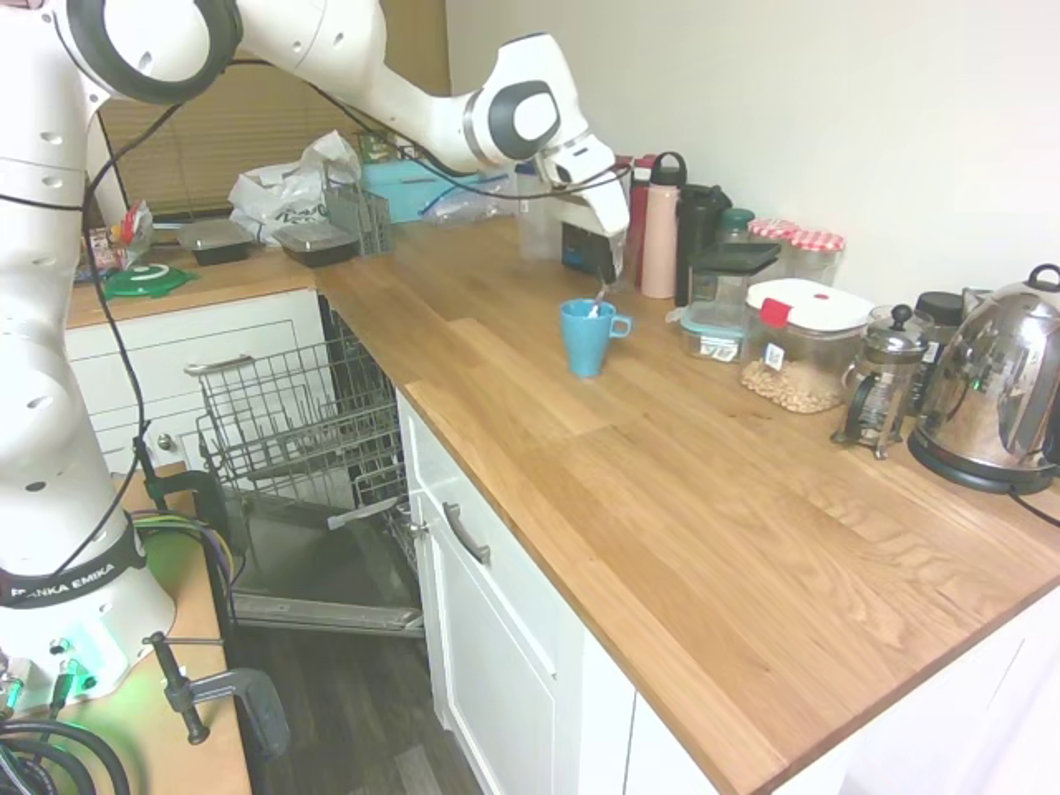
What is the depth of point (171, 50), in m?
0.491
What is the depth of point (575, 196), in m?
0.888
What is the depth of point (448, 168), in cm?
86.0
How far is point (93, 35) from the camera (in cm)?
47.2
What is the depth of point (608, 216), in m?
0.835
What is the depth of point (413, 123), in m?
0.806
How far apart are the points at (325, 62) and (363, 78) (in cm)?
4.4
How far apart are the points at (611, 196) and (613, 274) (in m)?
0.156
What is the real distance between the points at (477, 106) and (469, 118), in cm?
1.8
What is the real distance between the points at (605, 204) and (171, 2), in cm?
50.4
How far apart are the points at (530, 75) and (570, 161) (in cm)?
11.1
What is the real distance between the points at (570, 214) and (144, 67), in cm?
56.5
